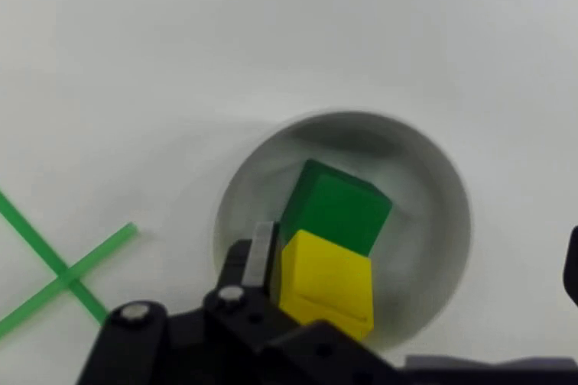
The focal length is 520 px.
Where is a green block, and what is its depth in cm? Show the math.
Pixel: (336, 208)
Edge pixels: (289, 197), (378, 235)
Span in the image = √((378 − 289)² + (235 − 197)²) = 97 px
Actual span ≈ 6.3 cm
Depth = focal length × actual span / span in the image = 520 × 6.3 / 97 = 33.8 cm
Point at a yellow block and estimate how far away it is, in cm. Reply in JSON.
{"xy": [326, 273], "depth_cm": 28.6}
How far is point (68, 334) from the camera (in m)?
0.361
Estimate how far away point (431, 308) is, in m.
0.326
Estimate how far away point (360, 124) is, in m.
0.310
